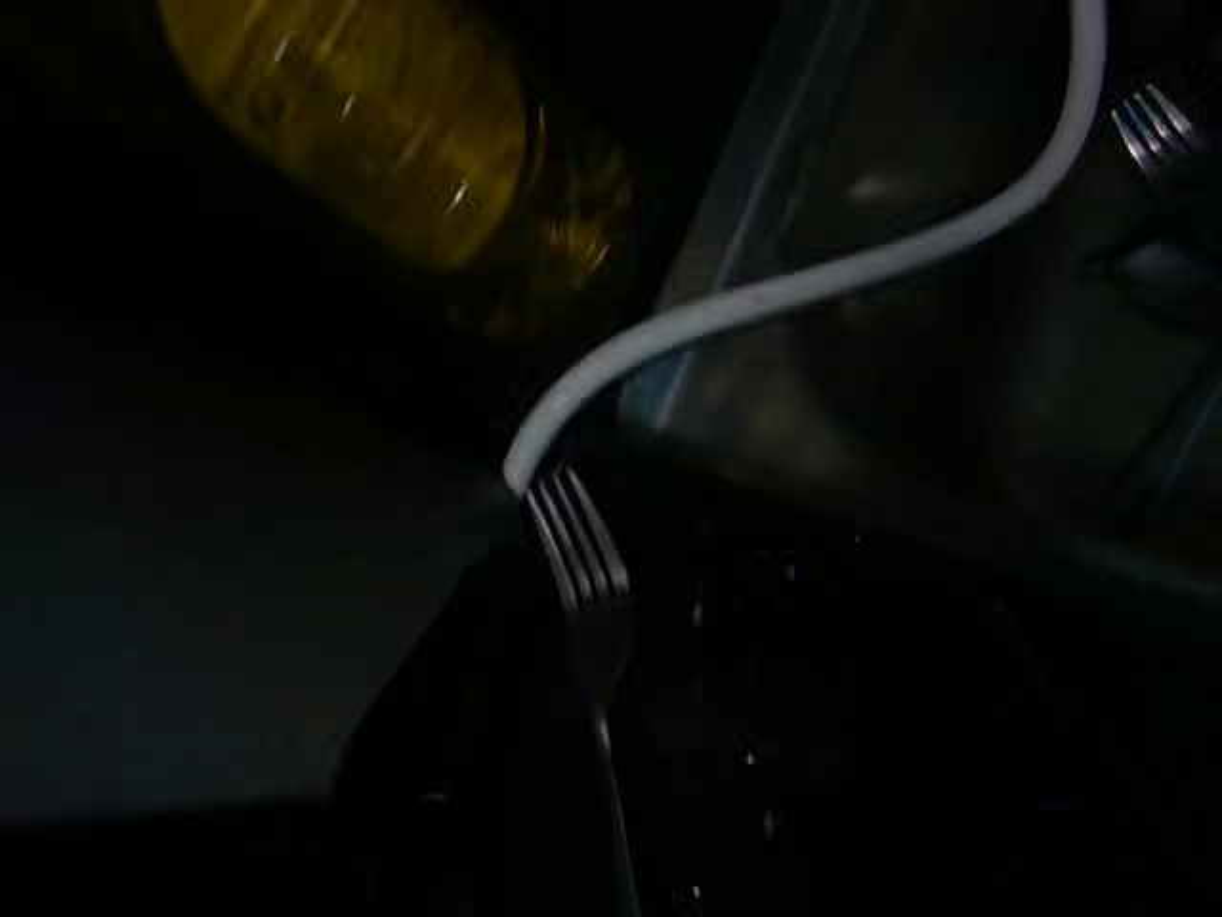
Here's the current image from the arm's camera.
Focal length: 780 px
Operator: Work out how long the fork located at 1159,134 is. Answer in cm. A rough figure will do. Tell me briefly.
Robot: My estimate is 4 centimeters.
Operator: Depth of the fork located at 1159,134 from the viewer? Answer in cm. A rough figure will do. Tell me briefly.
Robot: Maybe 36 centimeters.
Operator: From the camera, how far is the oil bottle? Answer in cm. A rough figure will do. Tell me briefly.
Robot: I'd estimate 22 centimeters.
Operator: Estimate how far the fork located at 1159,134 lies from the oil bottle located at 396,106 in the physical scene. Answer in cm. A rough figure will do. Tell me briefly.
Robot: The distance is about 35 centimeters.
